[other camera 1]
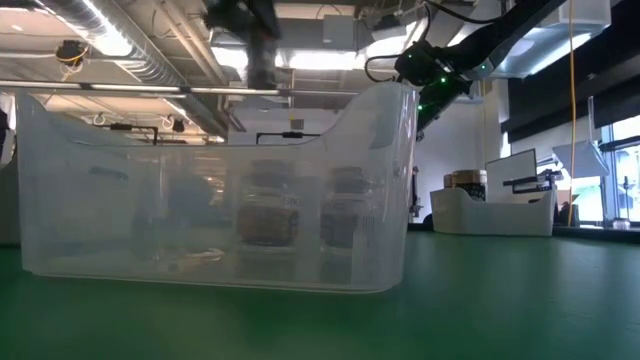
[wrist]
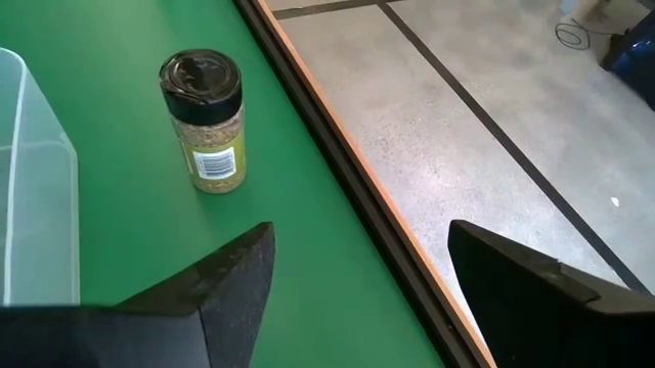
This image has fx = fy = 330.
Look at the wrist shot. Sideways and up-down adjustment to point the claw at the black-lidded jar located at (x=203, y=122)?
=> Left by 8.2cm, then up by 2.2cm
